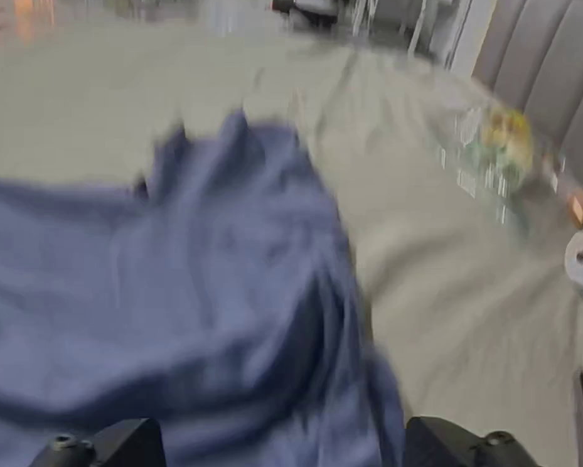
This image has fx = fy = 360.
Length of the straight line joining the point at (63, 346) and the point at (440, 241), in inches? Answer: about 13.2 inches
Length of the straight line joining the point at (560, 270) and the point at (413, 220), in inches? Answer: about 7.8 inches
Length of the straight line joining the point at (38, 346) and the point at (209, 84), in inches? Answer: about 19.1 inches
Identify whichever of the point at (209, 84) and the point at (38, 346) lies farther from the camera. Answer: the point at (209, 84)
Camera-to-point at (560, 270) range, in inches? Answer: about 13.4 inches
